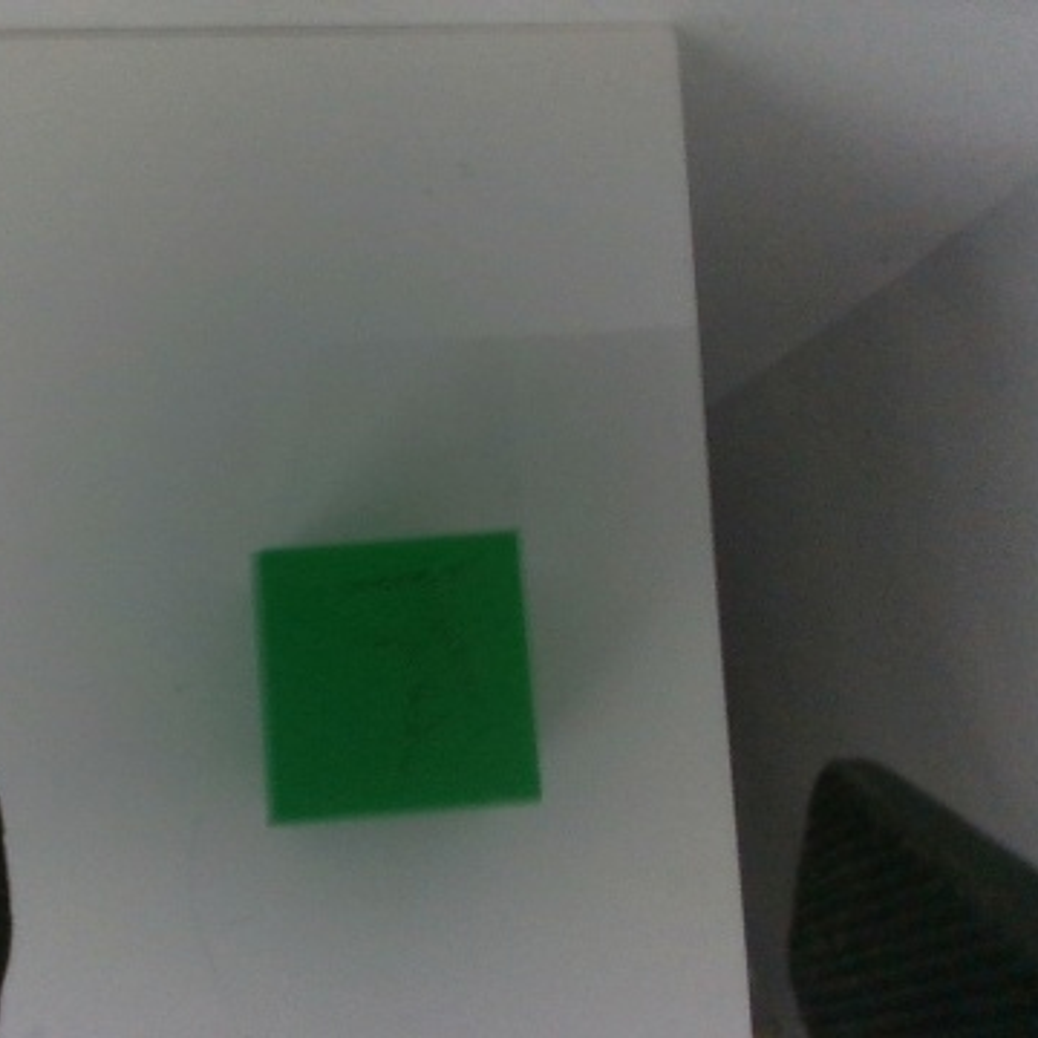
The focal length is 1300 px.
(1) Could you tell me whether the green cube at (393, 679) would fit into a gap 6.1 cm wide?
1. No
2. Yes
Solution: 2.
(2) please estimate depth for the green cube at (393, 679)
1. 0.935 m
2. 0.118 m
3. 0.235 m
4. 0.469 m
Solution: 3.
